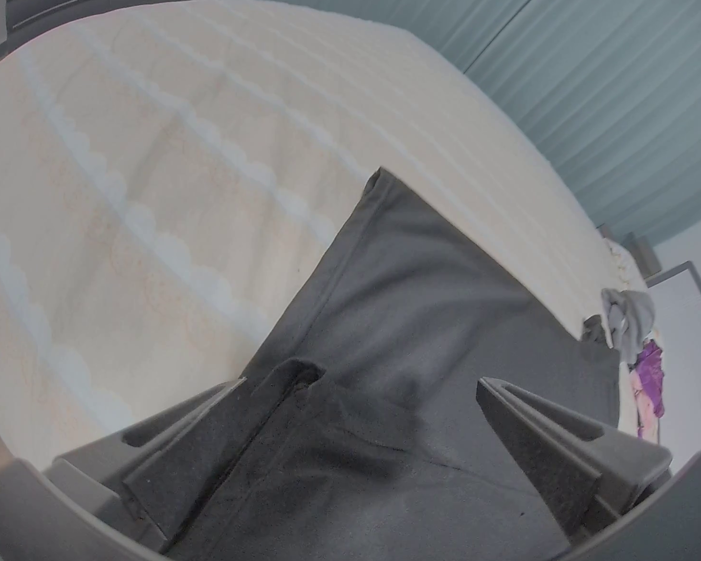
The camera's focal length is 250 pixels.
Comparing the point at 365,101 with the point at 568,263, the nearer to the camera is the point at 365,101.
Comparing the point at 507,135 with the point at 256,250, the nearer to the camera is the point at 256,250.
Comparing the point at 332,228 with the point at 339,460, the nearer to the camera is the point at 339,460.
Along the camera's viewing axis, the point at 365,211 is 17.2 centimeters out.
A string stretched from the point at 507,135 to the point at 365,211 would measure 74.0 centimeters.
